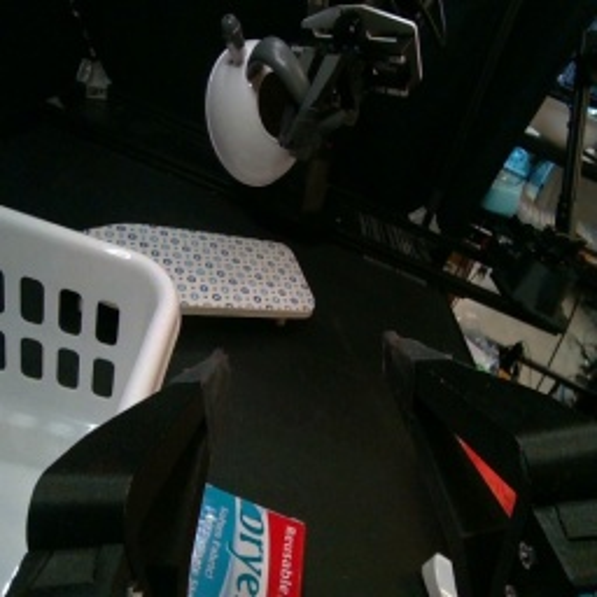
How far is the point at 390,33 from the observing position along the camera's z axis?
36.9 centimetres

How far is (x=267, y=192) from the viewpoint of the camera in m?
0.653

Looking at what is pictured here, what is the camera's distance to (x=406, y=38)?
1.214 feet

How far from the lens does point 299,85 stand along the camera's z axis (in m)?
0.388

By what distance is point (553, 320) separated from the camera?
69.1 centimetres

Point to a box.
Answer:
(241, 542)

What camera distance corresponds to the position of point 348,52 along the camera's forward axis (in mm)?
376

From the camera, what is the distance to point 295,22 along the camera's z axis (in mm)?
704
